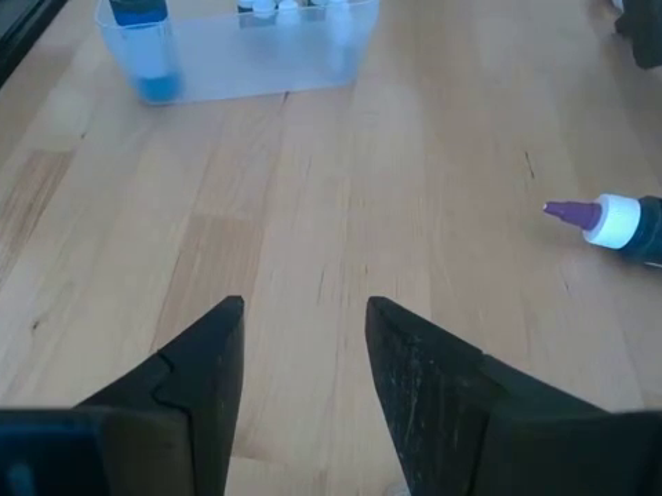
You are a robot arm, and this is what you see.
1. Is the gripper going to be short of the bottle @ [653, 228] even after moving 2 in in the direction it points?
yes
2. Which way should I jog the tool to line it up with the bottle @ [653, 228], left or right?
right
